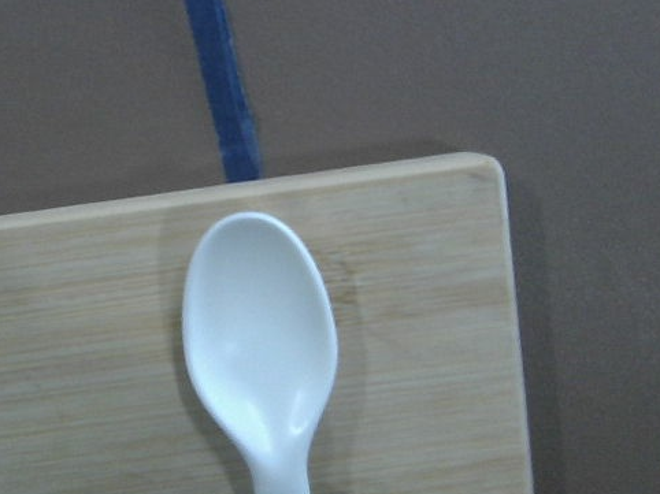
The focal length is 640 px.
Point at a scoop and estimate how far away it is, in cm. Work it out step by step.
Pixel: (259, 340)
Edges: (188, 368), (334, 368)
Apparent size = 334 - 188 = 146 px
Actual size ≈ 3.2 cm
Depth = focal length × actual size / apparent size = 640 × 3.2 / 146 = 14.0 cm
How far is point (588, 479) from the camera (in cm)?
16.4
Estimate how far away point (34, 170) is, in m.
0.16
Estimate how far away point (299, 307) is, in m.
0.14
